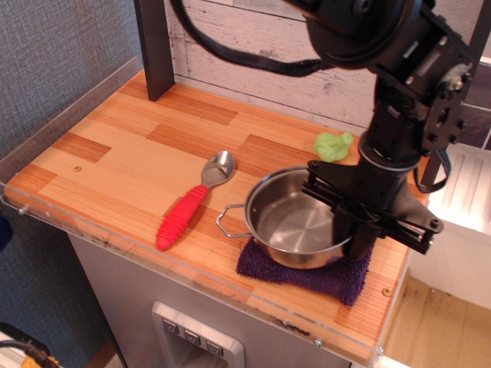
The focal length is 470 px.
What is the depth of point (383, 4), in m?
0.176
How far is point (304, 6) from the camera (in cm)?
16.7
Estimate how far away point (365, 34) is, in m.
0.180
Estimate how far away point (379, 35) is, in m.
0.179
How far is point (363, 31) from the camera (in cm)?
17.8
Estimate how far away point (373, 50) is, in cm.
18.5
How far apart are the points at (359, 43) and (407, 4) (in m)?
0.022
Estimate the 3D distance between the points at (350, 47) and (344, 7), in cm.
2.5
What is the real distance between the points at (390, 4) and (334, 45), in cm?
2.6
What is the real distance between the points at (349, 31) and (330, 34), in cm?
2.2
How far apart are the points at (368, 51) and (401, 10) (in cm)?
1.9
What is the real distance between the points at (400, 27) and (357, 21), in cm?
1.9
